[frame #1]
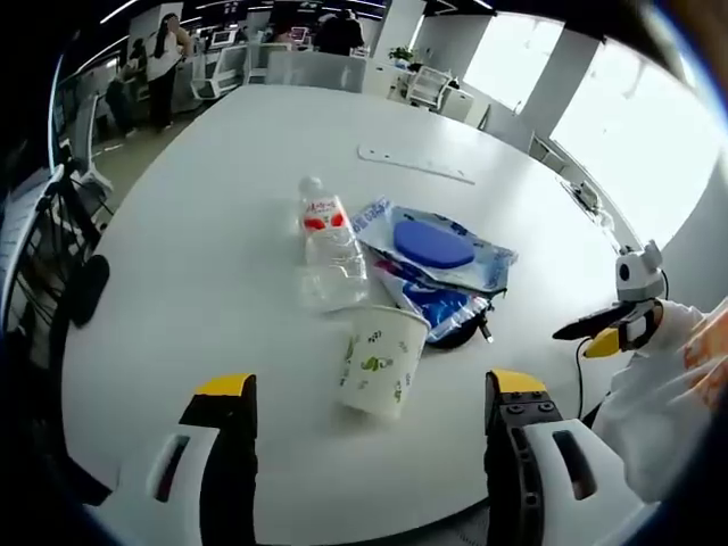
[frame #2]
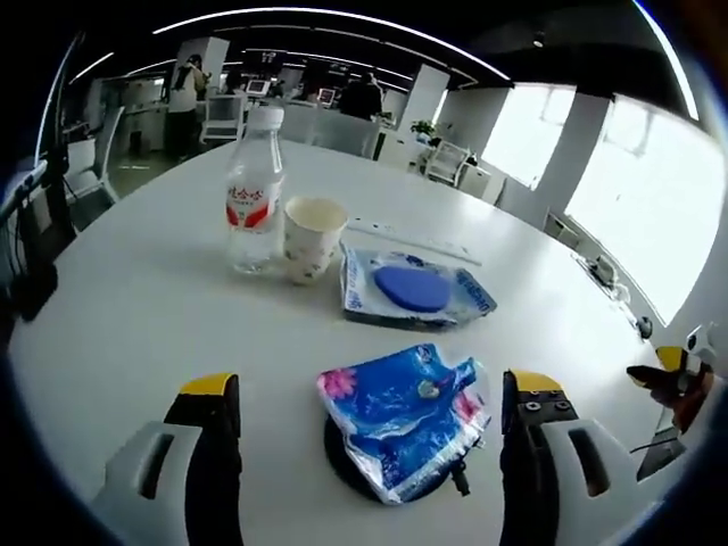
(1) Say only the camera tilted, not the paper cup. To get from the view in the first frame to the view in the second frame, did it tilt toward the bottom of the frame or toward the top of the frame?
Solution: Toward the bottom of the frame.
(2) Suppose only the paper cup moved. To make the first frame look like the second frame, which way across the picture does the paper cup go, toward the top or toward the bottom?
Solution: Toward the top.
